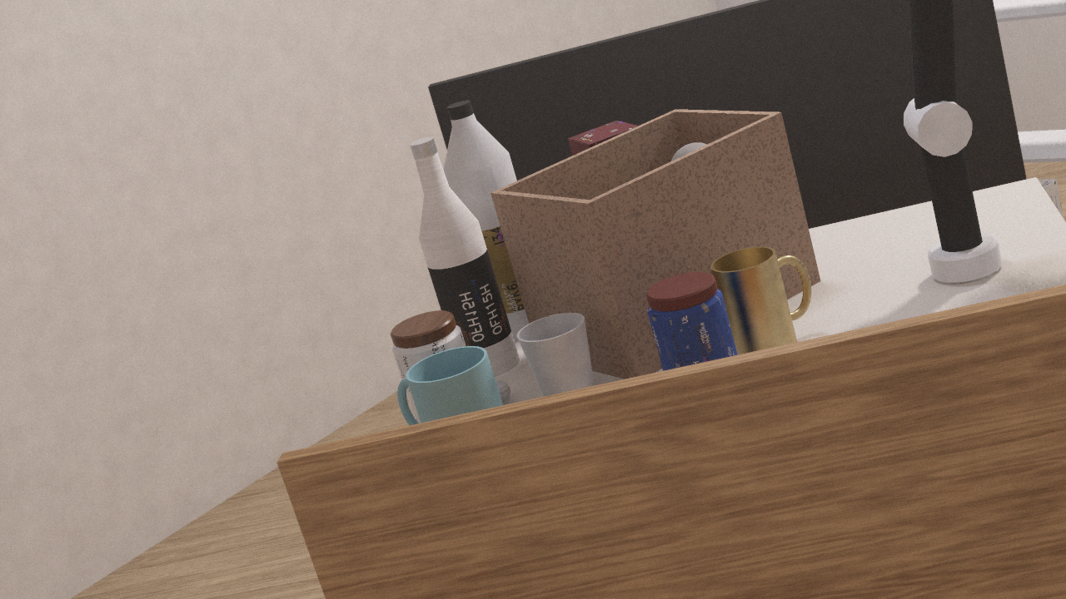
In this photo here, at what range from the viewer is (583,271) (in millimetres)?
1898

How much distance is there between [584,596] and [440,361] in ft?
1.346

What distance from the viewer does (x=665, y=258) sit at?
190.3 cm

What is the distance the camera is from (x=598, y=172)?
81.57 inches

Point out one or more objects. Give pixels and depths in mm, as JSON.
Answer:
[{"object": "bottle", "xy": [461, 263], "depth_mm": 1998}, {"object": "mug", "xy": [759, 297], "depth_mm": 1825}]

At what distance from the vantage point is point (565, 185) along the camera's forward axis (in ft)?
6.711

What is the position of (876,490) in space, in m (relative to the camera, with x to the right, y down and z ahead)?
(0.301, 0.168, 1.455)

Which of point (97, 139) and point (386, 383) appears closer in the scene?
point (97, 139)

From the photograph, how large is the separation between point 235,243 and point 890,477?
10.539 ft

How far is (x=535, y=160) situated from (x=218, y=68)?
214.4 cm

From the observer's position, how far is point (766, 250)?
1865mm

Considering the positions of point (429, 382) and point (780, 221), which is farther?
point (780, 221)

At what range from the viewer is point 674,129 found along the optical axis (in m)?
2.132

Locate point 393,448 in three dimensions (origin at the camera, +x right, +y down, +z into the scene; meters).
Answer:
(-0.125, 0.134, 1.490)

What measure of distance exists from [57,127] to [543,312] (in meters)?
2.404

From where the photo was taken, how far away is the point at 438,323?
1.875 meters

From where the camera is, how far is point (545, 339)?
190.9 cm

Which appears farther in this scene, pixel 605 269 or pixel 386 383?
pixel 386 383
